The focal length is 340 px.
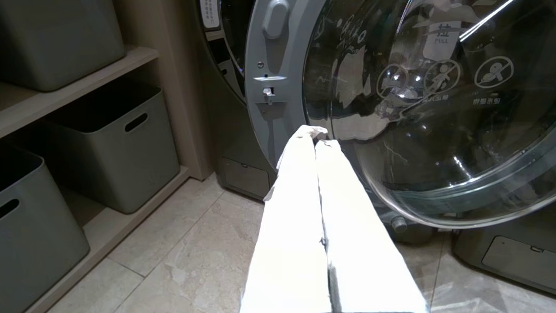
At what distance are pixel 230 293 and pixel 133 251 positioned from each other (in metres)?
0.33

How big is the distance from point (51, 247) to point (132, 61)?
510mm

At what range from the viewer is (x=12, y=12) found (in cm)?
67.6

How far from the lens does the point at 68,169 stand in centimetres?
106.1

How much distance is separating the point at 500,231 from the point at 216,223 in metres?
0.75

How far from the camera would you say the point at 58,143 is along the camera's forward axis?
38.29 inches

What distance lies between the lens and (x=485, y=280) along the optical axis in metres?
0.84

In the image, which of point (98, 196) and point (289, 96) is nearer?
point (289, 96)

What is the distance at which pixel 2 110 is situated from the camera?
2.426 feet

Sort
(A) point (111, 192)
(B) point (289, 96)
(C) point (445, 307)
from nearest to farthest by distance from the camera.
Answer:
1. (B) point (289, 96)
2. (C) point (445, 307)
3. (A) point (111, 192)

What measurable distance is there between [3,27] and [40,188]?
1.129 feet

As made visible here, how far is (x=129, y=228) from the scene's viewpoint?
1.03 meters

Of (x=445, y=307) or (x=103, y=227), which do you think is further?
(x=103, y=227)

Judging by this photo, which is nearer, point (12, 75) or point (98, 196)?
point (12, 75)

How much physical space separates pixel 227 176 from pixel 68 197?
0.54 m

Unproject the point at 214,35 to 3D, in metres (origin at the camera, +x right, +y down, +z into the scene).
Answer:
(-0.158, -0.296, 0.846)

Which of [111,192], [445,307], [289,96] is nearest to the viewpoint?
[289,96]

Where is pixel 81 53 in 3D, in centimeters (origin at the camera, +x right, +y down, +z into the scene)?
(-45.9, -24.1, 80.5)

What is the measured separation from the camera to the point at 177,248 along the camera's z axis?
0.99 metres

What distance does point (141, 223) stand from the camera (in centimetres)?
107.3

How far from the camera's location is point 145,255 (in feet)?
3.20

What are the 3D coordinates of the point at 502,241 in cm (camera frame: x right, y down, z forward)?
(51.8, 19.6, 77.8)

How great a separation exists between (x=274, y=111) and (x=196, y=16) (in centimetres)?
50.8
